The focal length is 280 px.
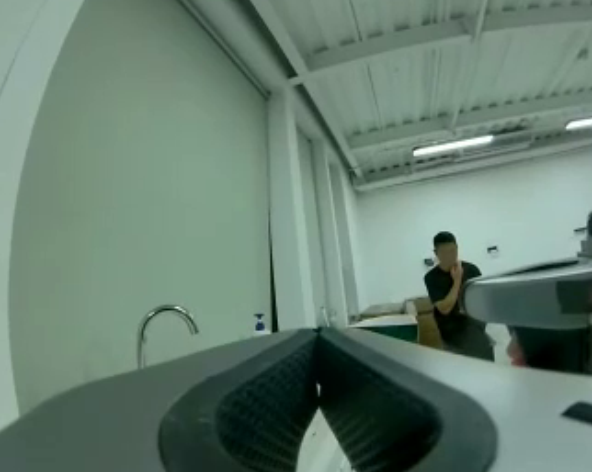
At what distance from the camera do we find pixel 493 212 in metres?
3.472

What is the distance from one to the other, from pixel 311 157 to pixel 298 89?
30.32 inches

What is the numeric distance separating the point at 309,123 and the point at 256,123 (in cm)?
87.1

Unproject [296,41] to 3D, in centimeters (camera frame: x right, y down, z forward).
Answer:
(-1.2, -149.4, 181.0)

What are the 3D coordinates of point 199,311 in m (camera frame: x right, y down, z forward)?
(-0.407, 0.324, 1.144)

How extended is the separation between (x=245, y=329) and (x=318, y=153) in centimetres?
201.8

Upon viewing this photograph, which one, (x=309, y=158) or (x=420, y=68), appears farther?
(x=309, y=158)

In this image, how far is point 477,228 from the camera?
11.663 feet

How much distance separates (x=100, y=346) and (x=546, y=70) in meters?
4.126

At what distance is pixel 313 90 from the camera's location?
2.174 meters

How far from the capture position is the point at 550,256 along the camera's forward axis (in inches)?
124.87

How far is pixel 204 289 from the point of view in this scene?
3.922 ft

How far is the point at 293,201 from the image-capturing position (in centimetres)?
187.5

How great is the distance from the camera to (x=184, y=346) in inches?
40.46

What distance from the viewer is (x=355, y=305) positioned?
10.392 feet

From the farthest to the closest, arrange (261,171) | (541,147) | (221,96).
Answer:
(541,147)
(261,171)
(221,96)

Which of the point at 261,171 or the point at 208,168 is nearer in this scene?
the point at 208,168

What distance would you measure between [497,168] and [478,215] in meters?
0.805

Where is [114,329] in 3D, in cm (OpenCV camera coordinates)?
(-54.8, 29.6, 76.1)

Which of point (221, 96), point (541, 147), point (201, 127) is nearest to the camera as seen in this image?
point (201, 127)

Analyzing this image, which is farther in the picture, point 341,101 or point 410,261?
point 410,261

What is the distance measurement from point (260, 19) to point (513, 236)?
13.760 feet

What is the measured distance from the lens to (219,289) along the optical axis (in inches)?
50.86
